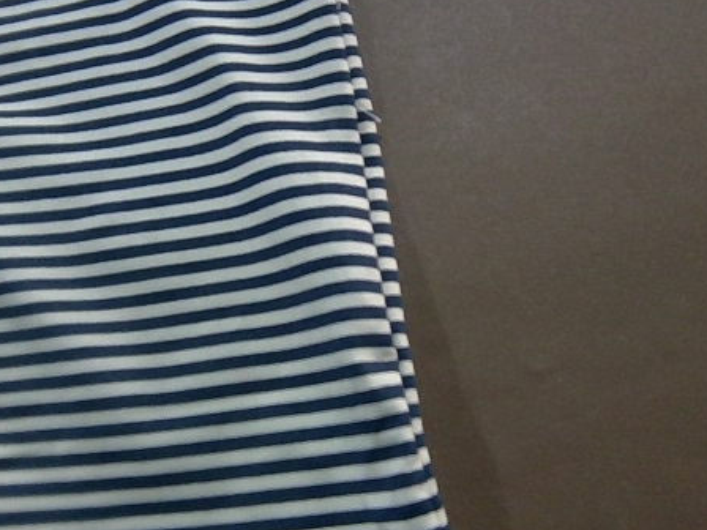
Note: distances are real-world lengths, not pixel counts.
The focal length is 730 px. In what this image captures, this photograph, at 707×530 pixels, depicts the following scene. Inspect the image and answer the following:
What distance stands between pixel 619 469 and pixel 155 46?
160mm

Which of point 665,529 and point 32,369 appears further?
point 32,369

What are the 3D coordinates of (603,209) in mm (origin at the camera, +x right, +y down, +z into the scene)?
(61, -14, 175)

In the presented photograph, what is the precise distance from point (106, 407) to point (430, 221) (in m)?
0.090

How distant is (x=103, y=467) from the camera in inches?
6.87

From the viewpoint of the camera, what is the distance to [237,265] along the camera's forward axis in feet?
0.598

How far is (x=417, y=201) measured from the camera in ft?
0.601

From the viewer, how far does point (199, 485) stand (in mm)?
170

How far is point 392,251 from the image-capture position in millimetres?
176

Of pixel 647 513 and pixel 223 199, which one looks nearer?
pixel 647 513

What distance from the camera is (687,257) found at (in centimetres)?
17.0

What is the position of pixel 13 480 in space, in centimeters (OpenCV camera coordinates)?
(-8.0, 5.1, 17.8)

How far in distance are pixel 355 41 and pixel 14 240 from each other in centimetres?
10.3

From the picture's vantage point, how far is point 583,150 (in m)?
0.179

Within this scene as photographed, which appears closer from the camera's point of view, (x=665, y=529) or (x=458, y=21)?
(x=665, y=529)

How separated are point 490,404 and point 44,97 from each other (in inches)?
5.76

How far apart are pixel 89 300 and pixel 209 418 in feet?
0.144

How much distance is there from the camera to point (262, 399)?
17.2 centimetres

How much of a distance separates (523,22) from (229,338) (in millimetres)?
111

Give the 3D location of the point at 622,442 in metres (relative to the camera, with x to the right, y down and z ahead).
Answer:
(0.060, 0.040, 0.163)

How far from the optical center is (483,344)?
6.80 inches
